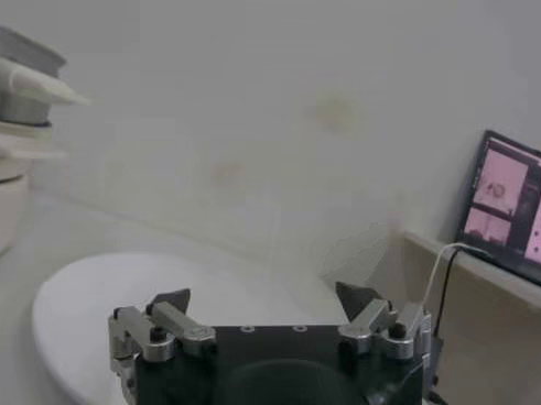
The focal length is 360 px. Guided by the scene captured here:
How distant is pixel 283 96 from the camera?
699mm

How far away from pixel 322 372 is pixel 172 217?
0.596m

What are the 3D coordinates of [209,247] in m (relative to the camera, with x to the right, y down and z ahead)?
(-0.117, 0.086, 0.691)

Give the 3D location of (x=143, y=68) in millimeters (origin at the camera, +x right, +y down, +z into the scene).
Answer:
(-227, -239, 639)

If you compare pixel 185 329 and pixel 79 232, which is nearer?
pixel 185 329

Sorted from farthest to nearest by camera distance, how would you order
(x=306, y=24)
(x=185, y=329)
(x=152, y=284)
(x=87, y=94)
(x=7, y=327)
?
(x=306, y=24)
(x=87, y=94)
(x=152, y=284)
(x=7, y=327)
(x=185, y=329)

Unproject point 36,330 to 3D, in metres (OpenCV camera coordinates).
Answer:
(-0.166, 0.091, 0.244)

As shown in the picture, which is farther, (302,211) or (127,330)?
(302,211)

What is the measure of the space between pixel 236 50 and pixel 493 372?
0.952 meters

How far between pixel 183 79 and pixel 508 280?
0.616 meters

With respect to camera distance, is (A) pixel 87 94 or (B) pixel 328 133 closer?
(A) pixel 87 94

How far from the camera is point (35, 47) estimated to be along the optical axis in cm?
31.7

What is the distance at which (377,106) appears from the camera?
2.448 feet

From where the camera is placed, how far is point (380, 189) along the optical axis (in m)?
0.780

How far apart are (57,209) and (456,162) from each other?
0.795 meters

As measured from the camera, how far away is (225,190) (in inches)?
27.73

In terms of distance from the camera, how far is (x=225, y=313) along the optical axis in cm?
43.2

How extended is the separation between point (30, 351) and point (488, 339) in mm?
961

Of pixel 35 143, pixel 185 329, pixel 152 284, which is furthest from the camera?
pixel 152 284

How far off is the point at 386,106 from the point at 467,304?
1.585ft

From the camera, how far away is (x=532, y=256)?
33.01 inches

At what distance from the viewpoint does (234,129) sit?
0.689 metres

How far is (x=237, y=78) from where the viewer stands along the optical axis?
0.675 m
